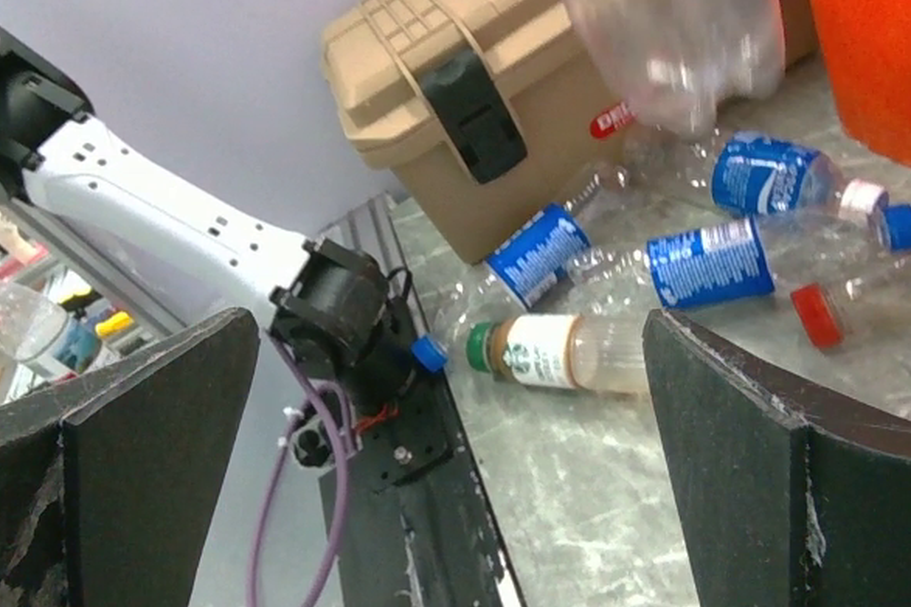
If the blue-labelled bottle seen at (x=753, y=256) tows the blue-capped bottle seen at (x=498, y=289) behind it, which way is the pair heading in the image, right or left? Answer in JSON.
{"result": "right"}
Which horizontal direction in the image must a gripper holding the blue-labelled bottle seen at (x=753, y=256) go to deliver it to the blue-capped bottle seen at (x=498, y=289), left or right? Answer in JSON.
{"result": "left"}
